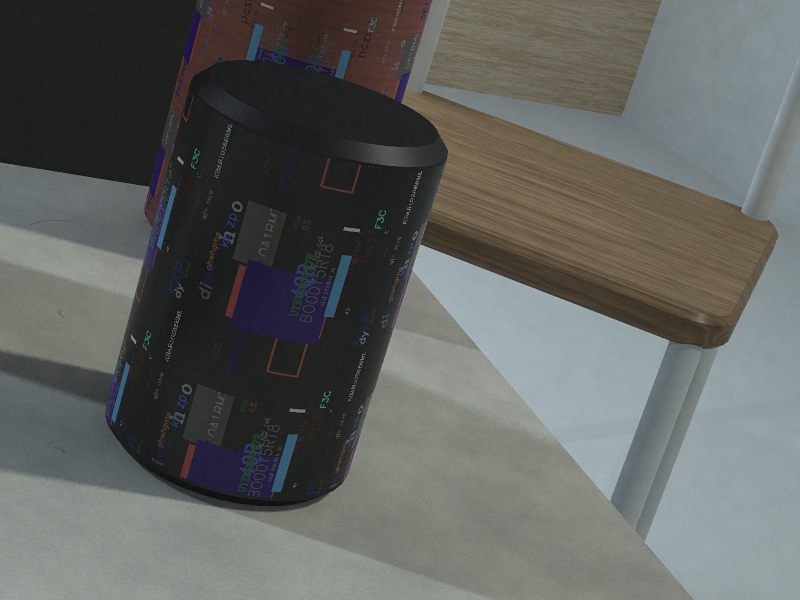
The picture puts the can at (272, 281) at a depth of 48.4 centimeters.
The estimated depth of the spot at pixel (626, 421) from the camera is 250.3 centimeters.
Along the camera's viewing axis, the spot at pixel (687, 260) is 160.5 centimeters out.
